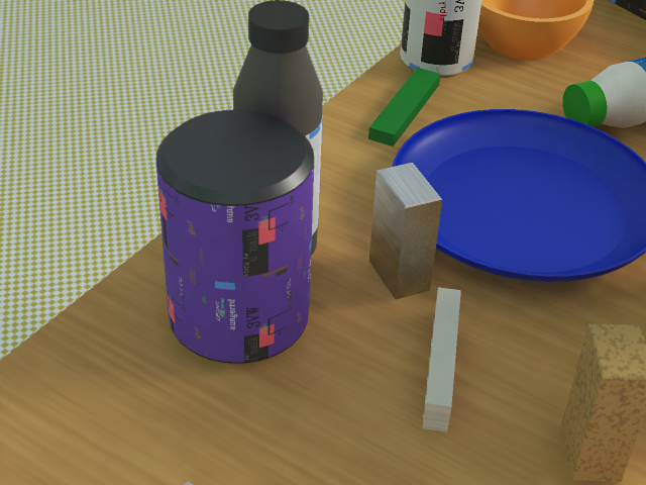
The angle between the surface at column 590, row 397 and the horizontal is 90 deg.
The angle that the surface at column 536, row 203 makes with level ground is 0 deg.
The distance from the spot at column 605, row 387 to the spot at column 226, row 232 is 17.9 centimetres.
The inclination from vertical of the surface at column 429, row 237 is 0 deg.
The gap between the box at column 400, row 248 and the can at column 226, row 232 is 4.7 centimetres.
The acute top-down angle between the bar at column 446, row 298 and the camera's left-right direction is 81 deg.
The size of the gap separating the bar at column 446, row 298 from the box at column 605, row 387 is 5.4 centimetres.
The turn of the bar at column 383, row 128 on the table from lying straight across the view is 65 deg.
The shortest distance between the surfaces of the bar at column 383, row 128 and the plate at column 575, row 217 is 2.0 centimetres.
